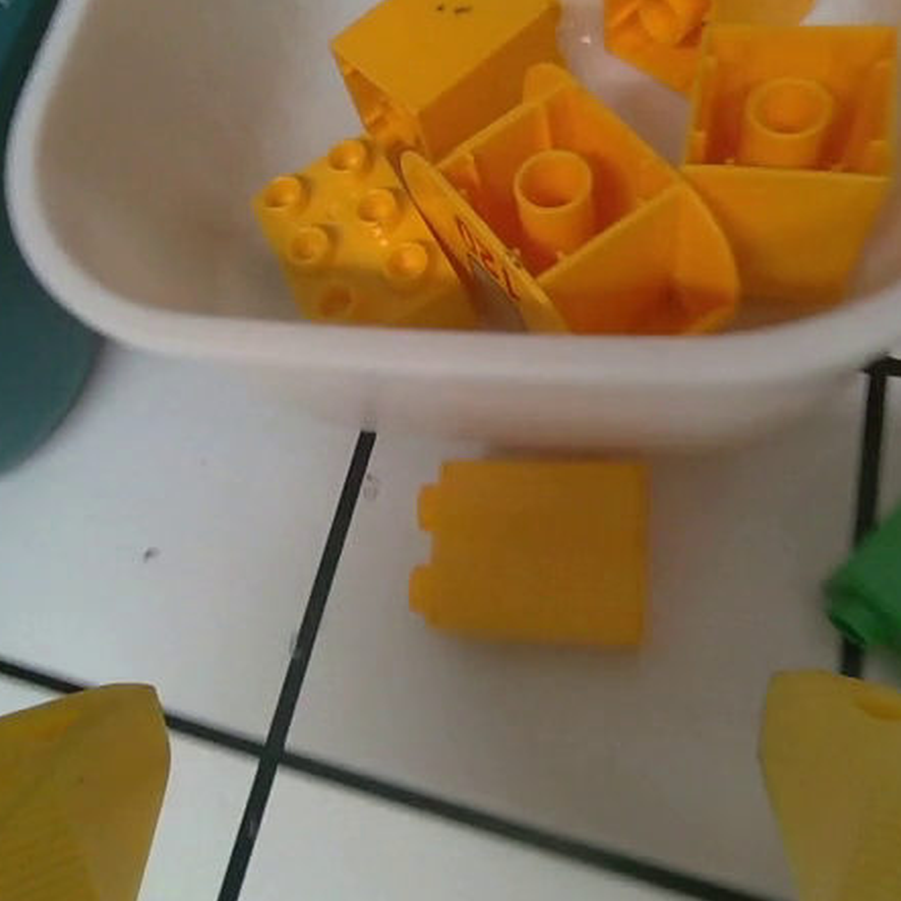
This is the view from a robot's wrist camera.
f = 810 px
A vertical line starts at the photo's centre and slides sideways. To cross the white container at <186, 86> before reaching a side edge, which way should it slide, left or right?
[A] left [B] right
A
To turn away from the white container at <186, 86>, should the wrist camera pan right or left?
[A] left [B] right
B
